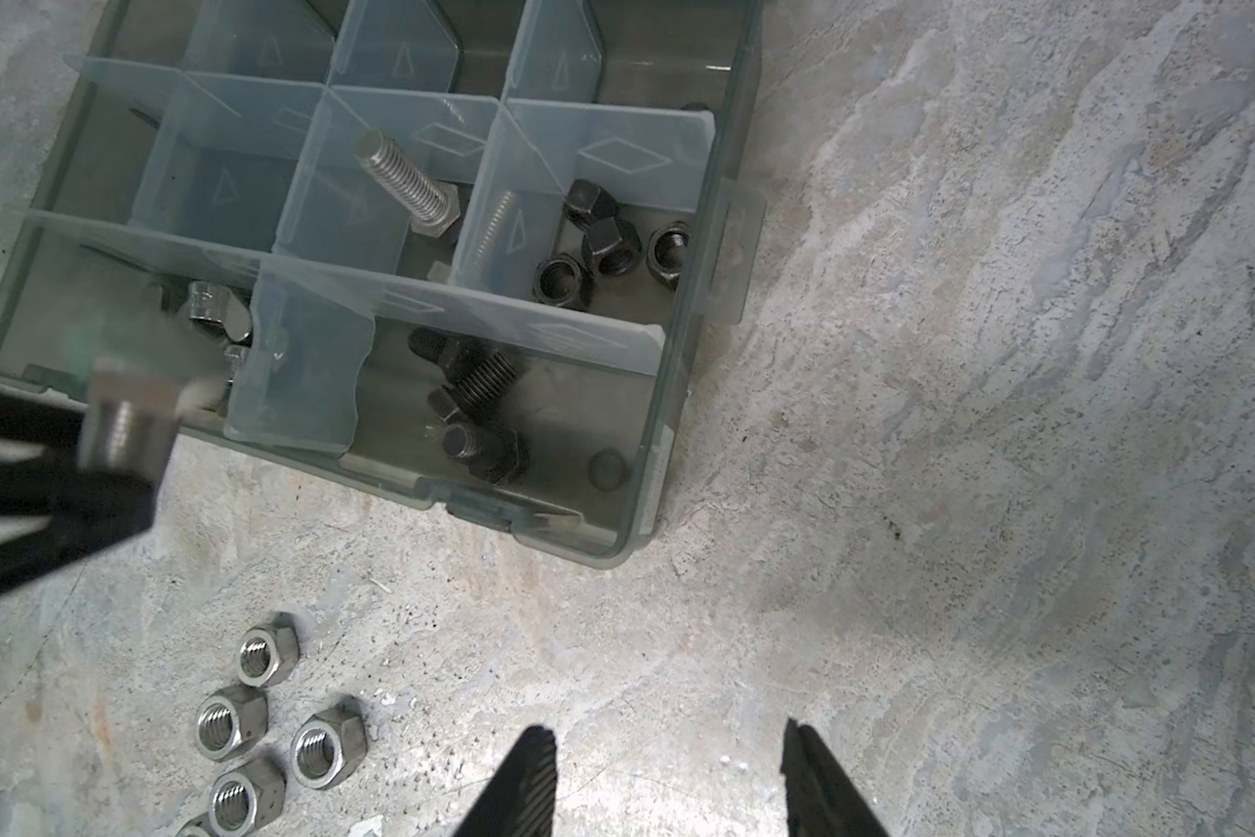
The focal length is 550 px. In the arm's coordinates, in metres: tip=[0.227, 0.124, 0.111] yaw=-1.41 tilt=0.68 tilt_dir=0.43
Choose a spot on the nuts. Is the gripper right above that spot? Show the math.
Nuts: pixel (247, 803)
Spot straight below the gripper: (719, 650)
Offset right in the picture ≈ -0.192 m
Offset up in the picture ≈ -0.060 m
Picture right, in the arm's axes = (cos(yaw), sin(yaw)) = (cos(-1.41), sin(-1.41)) = (0.160, -0.987)
Picture up, in the arm's axes = (-sin(yaw), cos(yaw)) = (0.987, 0.160)
Move = offset right × picture right + offset up × picture up = -0.192 × (0.160, -0.987) + (-0.060) × (0.987, 0.160) = (-0.090, 0.180) m
Target = tip + move = (0.227, 0.124) + (-0.090, 0.180) = (0.137, 0.304) m
Length of the move = √((-0.090)² + 0.180²) = 0.201 m
Lined up (within 0.02 m)? 0.201 ≥ 0.02, so no
